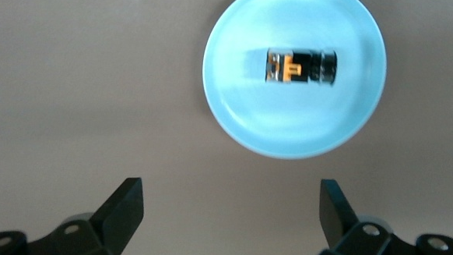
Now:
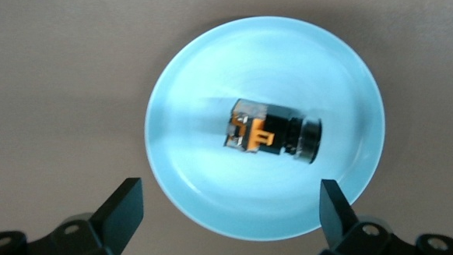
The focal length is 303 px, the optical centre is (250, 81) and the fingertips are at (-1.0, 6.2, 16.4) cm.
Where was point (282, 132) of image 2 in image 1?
[306, 62]
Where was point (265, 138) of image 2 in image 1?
[295, 70]
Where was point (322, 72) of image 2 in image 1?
[331, 18]
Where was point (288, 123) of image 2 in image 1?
[310, 57]
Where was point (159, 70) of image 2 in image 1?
[206, 34]
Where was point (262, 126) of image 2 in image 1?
[291, 60]
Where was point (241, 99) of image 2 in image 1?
[271, 47]
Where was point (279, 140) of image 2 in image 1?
[306, 70]
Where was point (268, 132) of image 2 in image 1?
[296, 65]
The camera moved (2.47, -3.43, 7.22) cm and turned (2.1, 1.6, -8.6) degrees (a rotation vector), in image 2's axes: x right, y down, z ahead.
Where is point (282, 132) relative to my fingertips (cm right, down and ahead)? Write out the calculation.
Same point in image 1: (306, 62)
Lens distortion: small
Without the rotation = (306, 62) rotated by (-2.1, -1.6, 8.6) degrees = (299, 81)
Disparity in y = 81 - 132 = -51 px
Pixels from centre = 81 - 81 = 0 px
Depth = (focal length * move down - pixels from centre * move ahead) / disparity = (303 * (-3.43) - 0 * 7.22) / (-51) = (-1039.29 - 0) / (-51) = -1039.29 / (-51) = 20.4 cm
Right of the camera = (x - centre x) * depth / focal length = (282 - 250) * 20.4 / 303 = 2.2 cm
Down from the camera = (y - centre y) * depth / focal length = (132 - 81) * 20.4 / 303 = 3.4 cm
Offset = (right, down, depth) - fingertips = (2.2, 3.4, 20.4) - (-1.0, 6.2, 16.4) = (3.2, -2.8, 4.0) cm
Would closing now pinch that exact spot? no
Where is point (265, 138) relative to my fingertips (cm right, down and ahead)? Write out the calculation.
Same point in image 1: (295, 70)
Lens distortion: small
Without the rotation = (295, 70) rotated by (-2.1, -1.6, 8.6) degrees = (287, 87)
Disparity in y = 87 - 138 = -51 px
Pixels from centre = 87 - 81 = 6 px
Depth = (focal length * move down - pixels from centre * move ahead) / disparity = (303 * (-3.43) - 6 * 7.22) / (-51) = (-1039.29 - 43.32) / (-51) = -1082.61 / (-51) = 21.2 cm
Right of the camera = (x - centre x) * depth / focal length = (265 - 250) * 21.2 / 303 = 1.0 cm
Down from the camera = (y - centre y) * depth / focal length = (138 - 81) * 21.2 / 303 = 4.0 cm
Offset = (right, down, depth) - fingertips = (1.0, 4.0, 21.2) - (-1.0, 6.2, 16.4) = (2.0, -2.2, 4.8) cm
Would closing now pinch that exact spot? no
